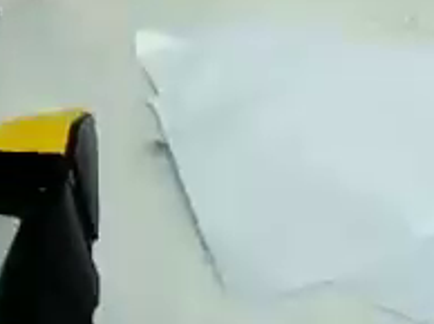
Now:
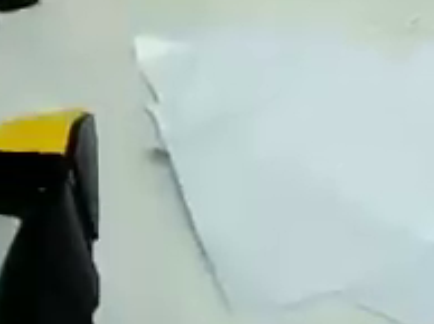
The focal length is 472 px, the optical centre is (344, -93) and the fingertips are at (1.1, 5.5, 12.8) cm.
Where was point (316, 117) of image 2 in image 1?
[314, 111]
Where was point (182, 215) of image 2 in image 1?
[182, 206]
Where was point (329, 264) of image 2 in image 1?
[327, 254]
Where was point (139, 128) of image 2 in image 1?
[140, 121]
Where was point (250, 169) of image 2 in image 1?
[249, 162]
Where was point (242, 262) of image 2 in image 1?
[241, 251]
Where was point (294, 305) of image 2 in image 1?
[293, 292]
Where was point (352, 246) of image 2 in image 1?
[349, 237]
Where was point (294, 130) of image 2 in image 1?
[292, 124]
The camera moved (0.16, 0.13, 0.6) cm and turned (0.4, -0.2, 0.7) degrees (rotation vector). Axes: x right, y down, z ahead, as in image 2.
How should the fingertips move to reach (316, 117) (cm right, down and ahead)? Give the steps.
Same point in image 1: (314, 111)
Lens distortion: too large to triangulate
Depth ≈ 34.1 cm
Right of the camera ≈ -2.1 cm
Down from the camera ≈ 16.3 cm
Offset = (right, down, depth) - fingertips = (-2.1, 16.3, 34.1) - (1.1, 5.5, 12.8) = (-3.2, 10.8, 21.3) cm
Between the fingers? no
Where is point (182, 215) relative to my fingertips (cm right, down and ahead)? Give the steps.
Same point in image 1: (182, 206)
Lens distortion: too large to triangulate
Depth ≈ 21.0 cm
Right of the camera ≈ -9.0 cm
Down from the camera ≈ 17.2 cm
Offset = (right, down, depth) - fingertips = (-9.0, 17.2, 21.0) - (1.1, 5.5, 12.8) = (-10.1, 11.7, 8.2) cm
Between the fingers? no
